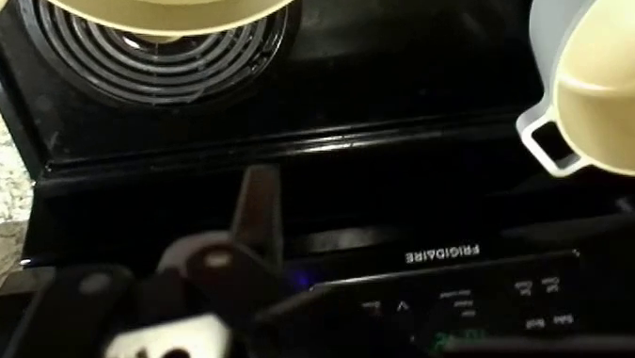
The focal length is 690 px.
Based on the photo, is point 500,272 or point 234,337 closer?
point 234,337

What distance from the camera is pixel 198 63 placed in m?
0.618

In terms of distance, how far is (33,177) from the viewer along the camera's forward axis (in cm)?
68.9

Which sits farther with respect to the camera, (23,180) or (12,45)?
(23,180)

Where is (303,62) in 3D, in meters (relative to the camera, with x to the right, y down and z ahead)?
(-0.013, -0.109, 0.641)

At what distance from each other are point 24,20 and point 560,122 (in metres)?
0.456

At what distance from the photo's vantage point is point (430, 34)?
634 millimetres

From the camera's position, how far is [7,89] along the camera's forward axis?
620mm

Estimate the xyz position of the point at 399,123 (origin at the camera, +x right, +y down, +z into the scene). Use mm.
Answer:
(84, -57, 700)

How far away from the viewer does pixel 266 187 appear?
14.7cm

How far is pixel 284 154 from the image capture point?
0.697 meters

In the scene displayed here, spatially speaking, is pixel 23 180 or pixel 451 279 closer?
pixel 451 279

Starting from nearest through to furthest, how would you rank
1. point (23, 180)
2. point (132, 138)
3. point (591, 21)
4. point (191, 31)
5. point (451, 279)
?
point (191, 31), point (451, 279), point (591, 21), point (132, 138), point (23, 180)

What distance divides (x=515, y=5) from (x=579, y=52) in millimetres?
84

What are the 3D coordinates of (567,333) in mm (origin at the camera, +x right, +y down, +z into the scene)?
(201, 123, 557)

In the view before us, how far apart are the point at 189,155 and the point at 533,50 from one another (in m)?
0.347

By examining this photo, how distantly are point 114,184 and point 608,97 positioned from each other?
497mm

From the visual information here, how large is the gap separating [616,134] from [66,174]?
0.533 meters

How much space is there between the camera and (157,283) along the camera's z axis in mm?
121

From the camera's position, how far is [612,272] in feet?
1.915

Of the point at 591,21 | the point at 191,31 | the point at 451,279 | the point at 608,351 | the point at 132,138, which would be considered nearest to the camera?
the point at 608,351

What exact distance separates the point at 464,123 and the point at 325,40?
17.6cm

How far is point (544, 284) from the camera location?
1.899 feet
